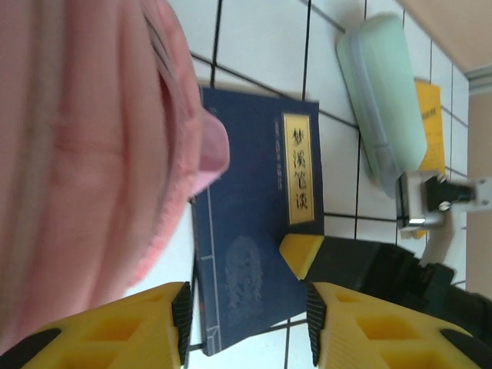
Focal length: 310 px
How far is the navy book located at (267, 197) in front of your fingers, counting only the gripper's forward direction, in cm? 14.3
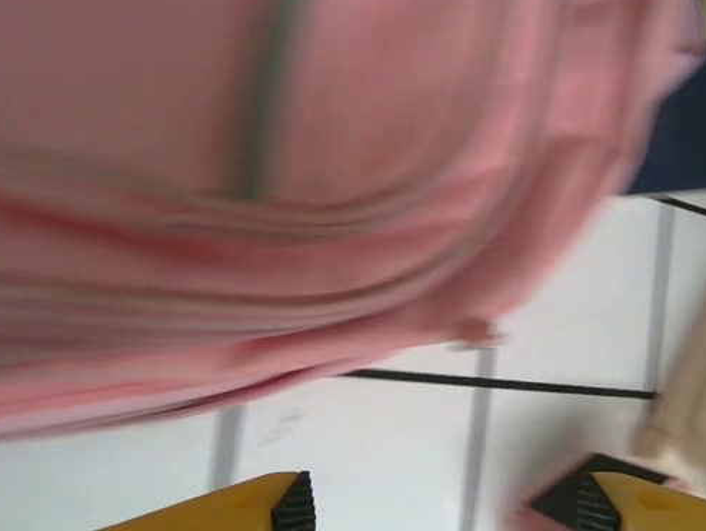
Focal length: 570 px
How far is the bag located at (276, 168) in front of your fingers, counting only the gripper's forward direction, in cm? 10.9
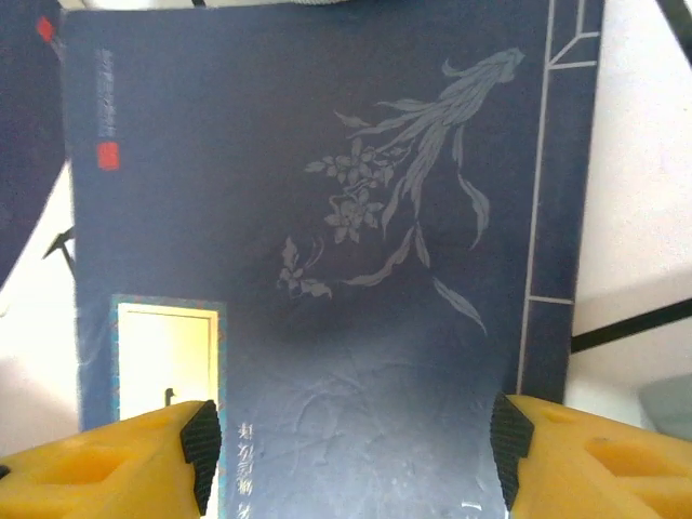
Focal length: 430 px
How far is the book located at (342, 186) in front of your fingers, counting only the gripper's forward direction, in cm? 3.1
